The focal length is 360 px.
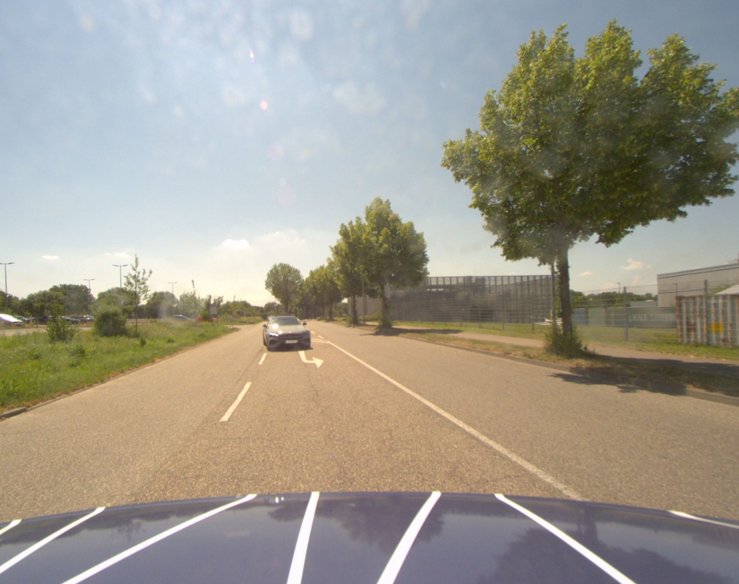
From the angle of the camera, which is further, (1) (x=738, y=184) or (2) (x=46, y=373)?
(2) (x=46, y=373)

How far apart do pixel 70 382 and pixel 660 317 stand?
56712 millimetres

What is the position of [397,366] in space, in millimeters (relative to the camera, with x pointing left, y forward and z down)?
(-682, 10241, 2133)

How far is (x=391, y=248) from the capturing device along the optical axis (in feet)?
87.0

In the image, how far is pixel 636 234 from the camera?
10.1 metres

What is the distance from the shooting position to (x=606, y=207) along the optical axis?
8.87 m

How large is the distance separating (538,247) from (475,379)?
4.56m

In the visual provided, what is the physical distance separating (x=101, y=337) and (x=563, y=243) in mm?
19922

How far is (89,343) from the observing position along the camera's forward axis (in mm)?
13944

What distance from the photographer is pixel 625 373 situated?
8138mm

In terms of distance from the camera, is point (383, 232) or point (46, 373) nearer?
point (46, 373)

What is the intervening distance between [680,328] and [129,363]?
72.1 ft

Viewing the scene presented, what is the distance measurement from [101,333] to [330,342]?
39.3 feet

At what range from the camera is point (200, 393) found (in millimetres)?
7283

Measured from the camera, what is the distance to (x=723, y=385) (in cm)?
711

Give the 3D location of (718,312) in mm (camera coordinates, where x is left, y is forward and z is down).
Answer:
(-13355, 16287, 889)

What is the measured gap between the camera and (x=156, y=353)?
43.2 feet

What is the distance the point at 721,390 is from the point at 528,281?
6775cm

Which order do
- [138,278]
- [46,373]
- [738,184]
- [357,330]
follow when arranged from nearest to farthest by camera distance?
[738,184] → [46,373] → [138,278] → [357,330]

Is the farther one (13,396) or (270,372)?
(270,372)

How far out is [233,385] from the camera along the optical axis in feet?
26.9

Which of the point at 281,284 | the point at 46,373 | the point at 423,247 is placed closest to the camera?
the point at 46,373

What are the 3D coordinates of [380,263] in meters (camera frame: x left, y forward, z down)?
(-0.46, 22.89, -1.73)
